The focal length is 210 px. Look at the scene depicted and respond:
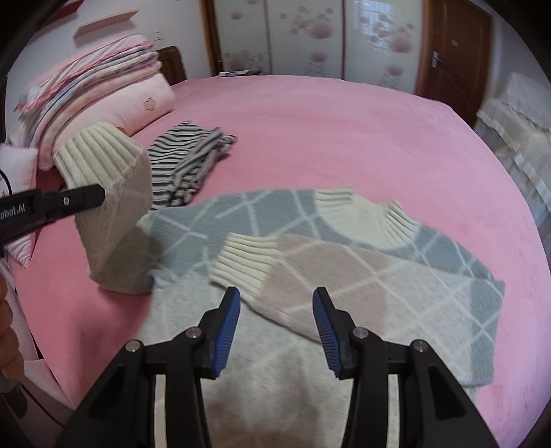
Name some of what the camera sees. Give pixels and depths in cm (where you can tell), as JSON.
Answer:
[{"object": "flowered wardrobe", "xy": [310, 41]}, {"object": "folded black-and-white striped garment", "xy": [186, 161], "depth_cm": 35.7}, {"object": "brown door", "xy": [454, 51]}, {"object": "pillow", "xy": [103, 90]}, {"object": "pink bed", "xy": [344, 137], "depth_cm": 46.8}]

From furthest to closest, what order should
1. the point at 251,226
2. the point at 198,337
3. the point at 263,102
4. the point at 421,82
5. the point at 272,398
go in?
1. the point at 421,82
2. the point at 263,102
3. the point at 251,226
4. the point at 272,398
5. the point at 198,337

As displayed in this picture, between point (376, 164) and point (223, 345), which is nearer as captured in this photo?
point (223, 345)

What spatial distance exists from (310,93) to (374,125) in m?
0.42

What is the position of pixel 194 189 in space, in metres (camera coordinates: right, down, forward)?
(-0.152, -0.088, 0.369)

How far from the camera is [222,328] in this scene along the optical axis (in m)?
0.09

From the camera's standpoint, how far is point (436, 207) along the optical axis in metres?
0.30

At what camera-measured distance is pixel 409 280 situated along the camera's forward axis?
0.22 m

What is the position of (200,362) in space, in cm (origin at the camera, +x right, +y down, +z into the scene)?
(-2.8, 4.7, 6.5)

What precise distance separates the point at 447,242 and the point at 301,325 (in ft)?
0.83

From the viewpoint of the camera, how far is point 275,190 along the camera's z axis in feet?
1.06

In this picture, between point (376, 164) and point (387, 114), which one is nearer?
point (376, 164)

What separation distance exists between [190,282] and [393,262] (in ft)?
0.84

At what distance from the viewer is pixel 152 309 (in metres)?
0.22

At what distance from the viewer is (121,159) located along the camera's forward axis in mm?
148

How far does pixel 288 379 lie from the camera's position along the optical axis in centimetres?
17.6

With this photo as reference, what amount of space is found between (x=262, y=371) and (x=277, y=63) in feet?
7.62

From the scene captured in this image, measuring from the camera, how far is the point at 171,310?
223mm
